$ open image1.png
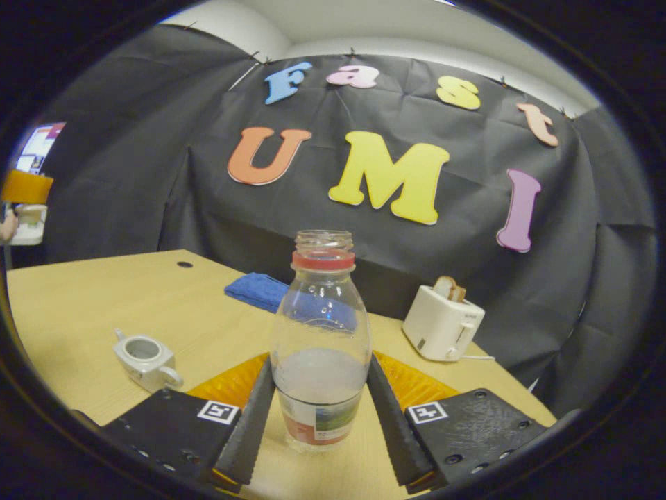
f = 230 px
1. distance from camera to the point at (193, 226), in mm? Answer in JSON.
{"answer_mm": 893}
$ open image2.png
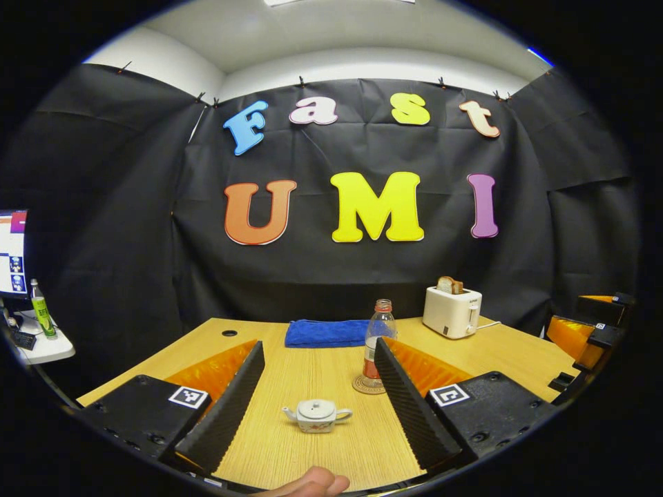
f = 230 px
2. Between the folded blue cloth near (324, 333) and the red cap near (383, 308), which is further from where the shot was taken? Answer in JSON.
{"answer": "folded blue cloth"}
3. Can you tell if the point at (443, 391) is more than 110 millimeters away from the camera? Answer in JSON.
{"answer": false}
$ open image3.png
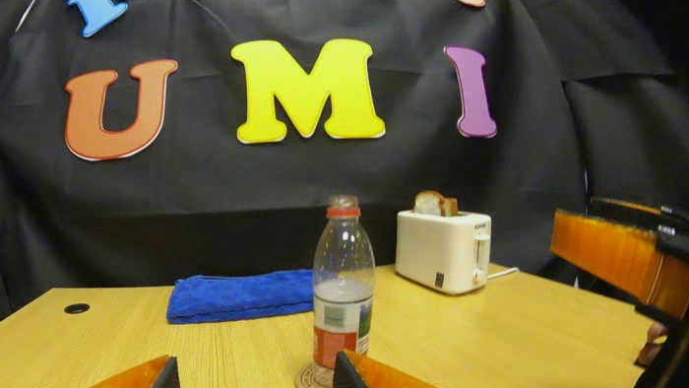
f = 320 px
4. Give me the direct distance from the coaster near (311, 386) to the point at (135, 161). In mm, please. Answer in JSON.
{"answer_mm": 615}
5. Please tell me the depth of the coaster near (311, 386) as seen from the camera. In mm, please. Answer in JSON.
{"answer_mm": 272}
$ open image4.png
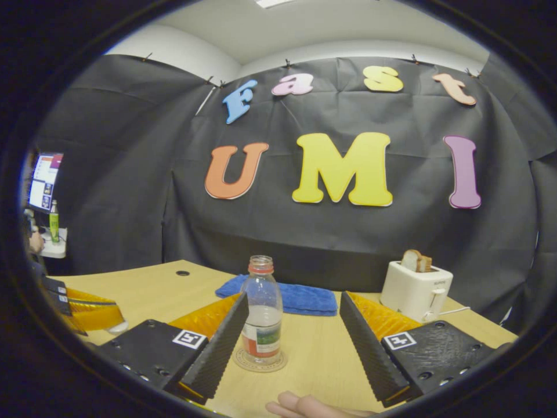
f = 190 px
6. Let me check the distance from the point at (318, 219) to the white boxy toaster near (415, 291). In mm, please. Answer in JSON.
{"answer_mm": 417}
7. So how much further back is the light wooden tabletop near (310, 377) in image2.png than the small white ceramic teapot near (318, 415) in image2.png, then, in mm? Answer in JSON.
{"answer_mm": 205}
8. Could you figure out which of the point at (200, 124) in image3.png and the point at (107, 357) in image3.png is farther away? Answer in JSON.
{"answer": "point at (200, 124) in image3.png"}
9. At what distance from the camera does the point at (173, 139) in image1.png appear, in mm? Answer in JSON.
{"answer_mm": 772}
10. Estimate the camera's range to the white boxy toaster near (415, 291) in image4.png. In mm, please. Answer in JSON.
{"answer_mm": 293}
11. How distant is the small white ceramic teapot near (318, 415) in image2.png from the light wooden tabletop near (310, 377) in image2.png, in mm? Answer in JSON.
{"answer_mm": 222}
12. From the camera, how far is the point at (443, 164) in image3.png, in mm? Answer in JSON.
{"answer_mm": 771}
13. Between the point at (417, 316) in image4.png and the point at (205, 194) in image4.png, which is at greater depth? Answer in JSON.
{"answer": "point at (205, 194) in image4.png"}
